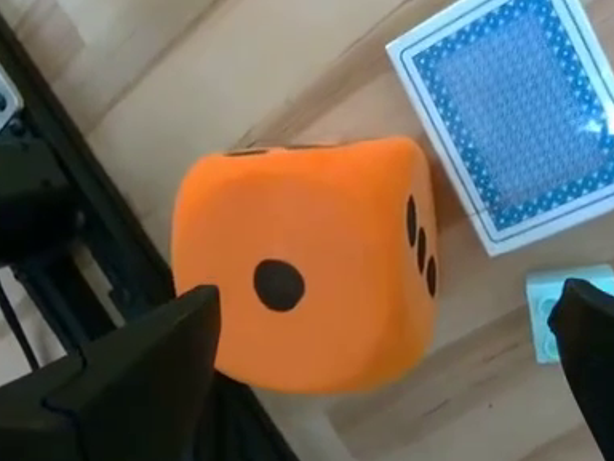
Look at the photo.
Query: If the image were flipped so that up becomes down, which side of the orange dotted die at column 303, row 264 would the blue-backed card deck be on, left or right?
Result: right
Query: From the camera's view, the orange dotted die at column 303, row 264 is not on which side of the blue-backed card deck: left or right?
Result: right
